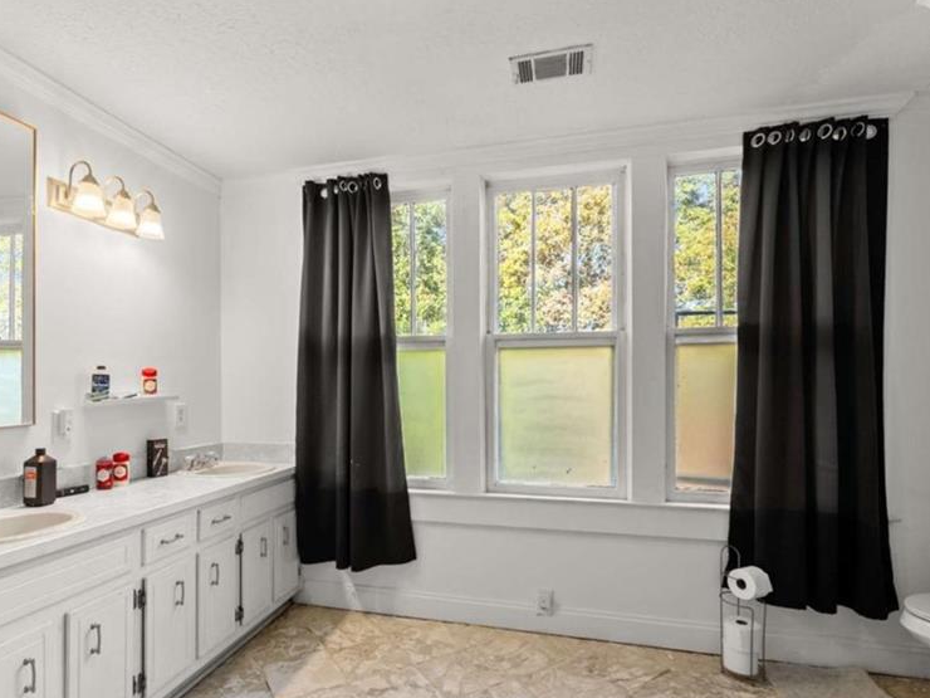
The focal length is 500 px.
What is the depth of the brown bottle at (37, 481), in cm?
191.1
